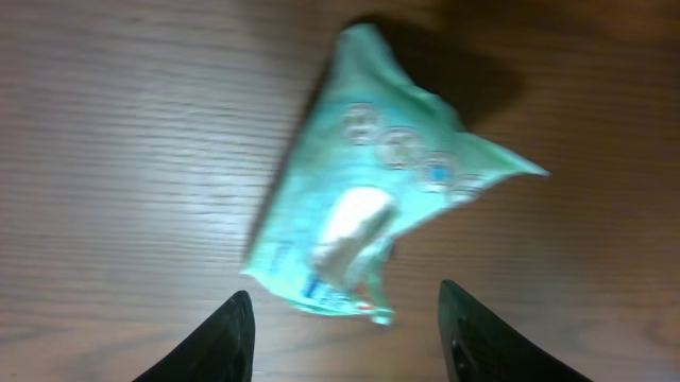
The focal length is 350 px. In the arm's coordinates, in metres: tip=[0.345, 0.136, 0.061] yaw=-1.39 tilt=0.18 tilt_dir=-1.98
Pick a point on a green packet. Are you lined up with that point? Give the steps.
Green packet: pixel (388, 165)
Going straight down, the gripper lands at: (321, 227)
Gap right in the picture ≈ 0.022 m
Gap up in the picture ≈ 0.027 m
Picture right, in the arm's axes = (cos(yaw), sin(yaw)) = (cos(-1.39), sin(-1.39)) = (0.180, -0.984)
Picture up, in the arm's axes = (-sin(yaw), cos(yaw)) = (0.984, 0.180)
Move = gap right * picture right + gap up * picture up = 0.022 * (0.180, -0.984) + 0.027 * (0.984, 0.180) = (0.031, -0.017) m
New position = tip + move = (0.345, 0.136) + (0.031, -0.017) = (0.376, 0.119) m
Length of the move = sqrt(0.031^2 + (-0.017)^2) = 0.035 m
Lined up (within 0.02 m)? 0.035 >= 0.02, so no
